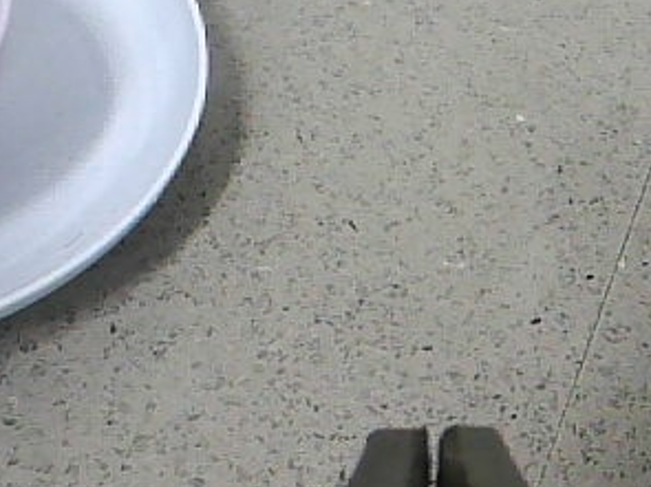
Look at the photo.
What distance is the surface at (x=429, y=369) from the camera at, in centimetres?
33.5 cm
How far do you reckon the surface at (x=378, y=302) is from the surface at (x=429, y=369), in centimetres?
2.8 cm
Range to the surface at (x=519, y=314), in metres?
0.351 m
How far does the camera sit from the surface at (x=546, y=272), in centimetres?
36.3 cm
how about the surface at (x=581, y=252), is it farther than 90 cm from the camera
no
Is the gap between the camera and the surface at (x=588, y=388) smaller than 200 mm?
no
